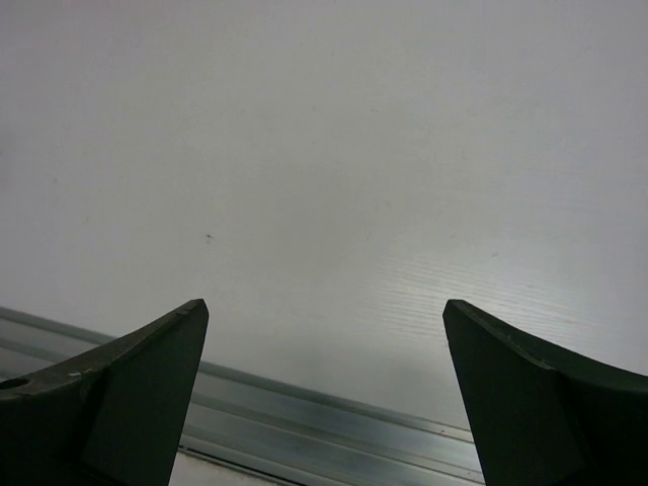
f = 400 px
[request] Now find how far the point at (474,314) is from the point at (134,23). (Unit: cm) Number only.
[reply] 54.8
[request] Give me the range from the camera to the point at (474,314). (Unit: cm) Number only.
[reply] 12.1
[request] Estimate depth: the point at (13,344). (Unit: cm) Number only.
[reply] 41.4
